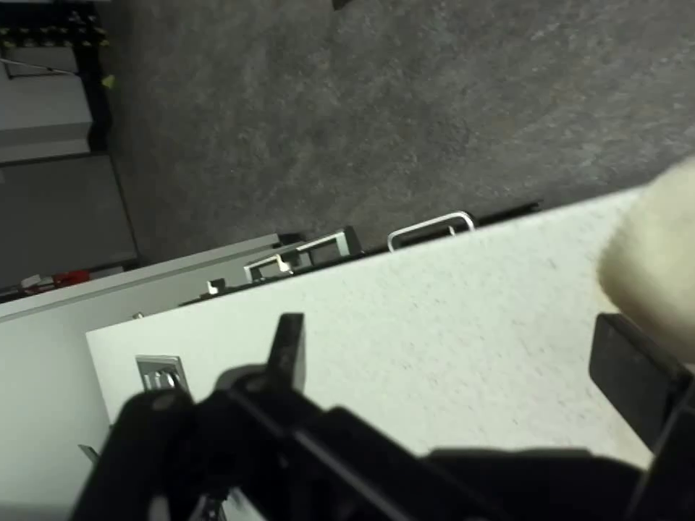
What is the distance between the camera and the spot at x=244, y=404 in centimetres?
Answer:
10.9 cm
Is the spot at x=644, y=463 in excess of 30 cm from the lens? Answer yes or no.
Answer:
no
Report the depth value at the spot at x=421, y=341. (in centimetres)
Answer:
31.3 cm
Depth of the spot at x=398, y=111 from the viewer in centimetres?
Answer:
163.8 cm
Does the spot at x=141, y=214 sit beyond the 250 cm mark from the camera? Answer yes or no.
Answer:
yes
